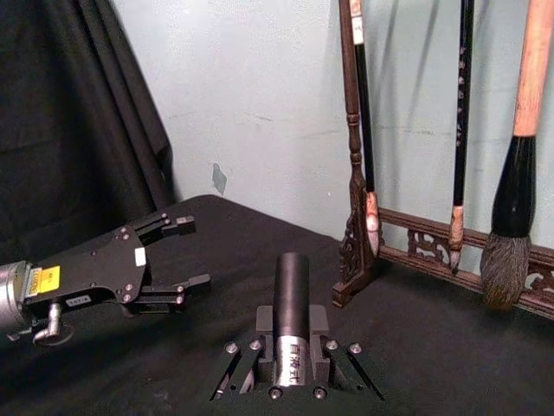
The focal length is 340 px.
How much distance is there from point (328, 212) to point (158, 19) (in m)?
0.52

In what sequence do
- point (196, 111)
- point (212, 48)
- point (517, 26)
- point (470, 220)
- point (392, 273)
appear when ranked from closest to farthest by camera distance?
1. point (517, 26)
2. point (470, 220)
3. point (392, 273)
4. point (212, 48)
5. point (196, 111)

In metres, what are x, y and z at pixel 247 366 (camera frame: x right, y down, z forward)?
(-0.010, 0.058, 0.124)

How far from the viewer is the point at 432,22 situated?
0.989 ft

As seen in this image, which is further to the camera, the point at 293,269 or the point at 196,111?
the point at 196,111

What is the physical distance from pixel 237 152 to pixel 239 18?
0.23m

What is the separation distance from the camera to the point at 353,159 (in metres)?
0.35

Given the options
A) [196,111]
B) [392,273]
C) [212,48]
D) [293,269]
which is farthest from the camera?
[196,111]

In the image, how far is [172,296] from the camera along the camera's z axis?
0.923 ft

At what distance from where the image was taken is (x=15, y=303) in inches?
10.26

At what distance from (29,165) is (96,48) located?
1.001 feet

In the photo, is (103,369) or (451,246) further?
(103,369)

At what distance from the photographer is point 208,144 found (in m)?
0.73

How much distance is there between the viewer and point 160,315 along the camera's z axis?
436 mm

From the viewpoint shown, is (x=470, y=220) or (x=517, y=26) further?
(x=470, y=220)

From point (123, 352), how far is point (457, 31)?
467 mm

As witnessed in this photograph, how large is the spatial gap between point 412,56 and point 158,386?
0.41 m

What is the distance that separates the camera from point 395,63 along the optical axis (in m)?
0.34

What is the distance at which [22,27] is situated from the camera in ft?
2.37

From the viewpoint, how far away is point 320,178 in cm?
50.3

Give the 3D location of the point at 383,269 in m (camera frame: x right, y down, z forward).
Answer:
(0.138, 0.077, 0.433)

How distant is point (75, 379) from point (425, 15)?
50.1 cm

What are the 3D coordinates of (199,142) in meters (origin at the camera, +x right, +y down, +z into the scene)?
(-0.168, -0.146, 0.758)
